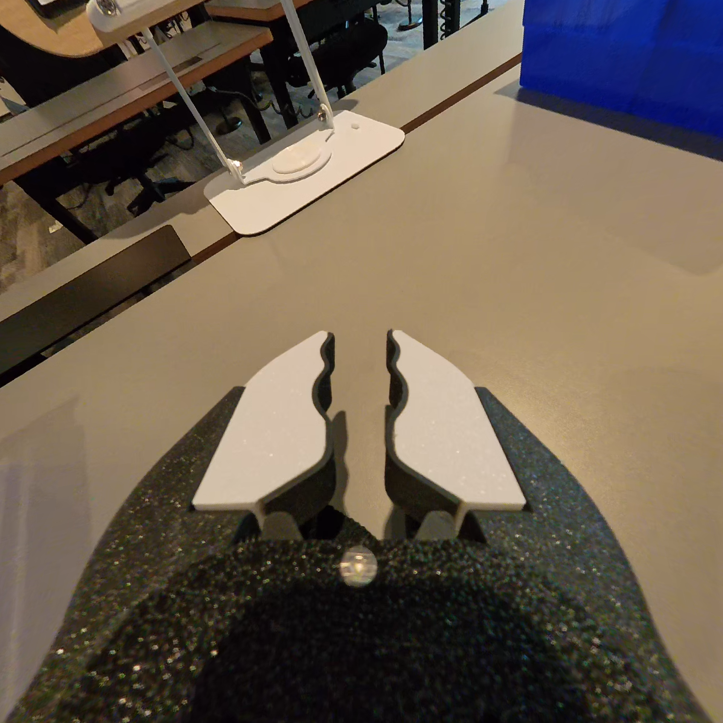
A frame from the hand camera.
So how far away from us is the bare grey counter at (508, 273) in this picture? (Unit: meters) Approximately 0.221 meters.
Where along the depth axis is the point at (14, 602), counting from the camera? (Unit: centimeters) It's about 17.8 centimeters away.
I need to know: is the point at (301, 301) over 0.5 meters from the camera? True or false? false
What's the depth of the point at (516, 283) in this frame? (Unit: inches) Maybe 8.5 inches.
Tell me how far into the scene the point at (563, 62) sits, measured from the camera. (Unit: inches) Roughly 11.9 inches from the viewpoint.
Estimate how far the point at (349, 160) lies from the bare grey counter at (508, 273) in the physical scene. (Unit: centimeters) Around 24.1 centimeters, point to point.
